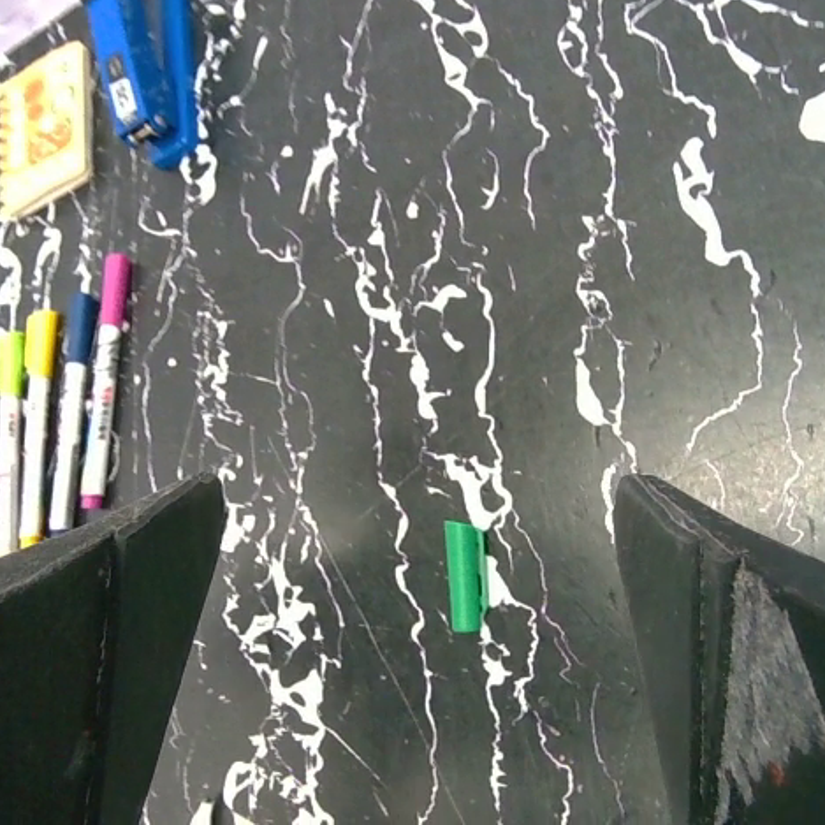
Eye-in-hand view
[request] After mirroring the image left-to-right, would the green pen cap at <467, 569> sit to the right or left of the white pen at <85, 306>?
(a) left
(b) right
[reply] a
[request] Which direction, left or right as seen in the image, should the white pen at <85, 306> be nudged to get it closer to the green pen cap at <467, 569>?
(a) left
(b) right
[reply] b
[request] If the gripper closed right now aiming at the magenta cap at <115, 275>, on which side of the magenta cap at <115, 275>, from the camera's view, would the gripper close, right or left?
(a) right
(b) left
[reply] a
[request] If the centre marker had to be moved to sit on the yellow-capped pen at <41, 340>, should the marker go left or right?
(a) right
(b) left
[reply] b
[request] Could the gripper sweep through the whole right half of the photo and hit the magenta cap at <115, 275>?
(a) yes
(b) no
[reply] b
